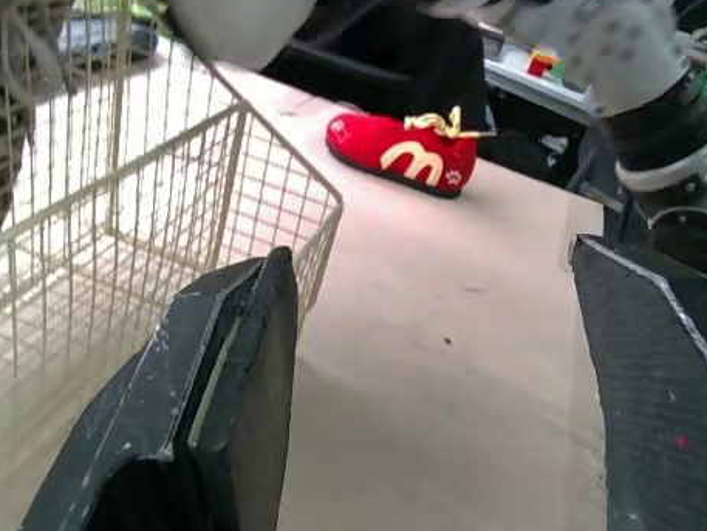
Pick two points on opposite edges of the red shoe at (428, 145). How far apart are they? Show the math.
Physical size ≈ 14.6 cm
Edges: (341, 115), (476, 162)
Size in pixels = sqrt((476 - 341)^2 + (162 - 115)^2) = 143 px
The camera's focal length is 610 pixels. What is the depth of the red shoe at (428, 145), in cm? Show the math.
Distance = focal length * physical size / size in pixels = 610 * 14.6 / 143 = 62.3 cm
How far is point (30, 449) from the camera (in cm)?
26.8
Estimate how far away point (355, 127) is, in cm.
61.2
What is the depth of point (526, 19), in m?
0.299
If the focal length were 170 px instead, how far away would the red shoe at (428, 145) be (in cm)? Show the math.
Distance = focal length * physical size / size in pixels = 170 * 14.6 / 143 = 17.4 cm
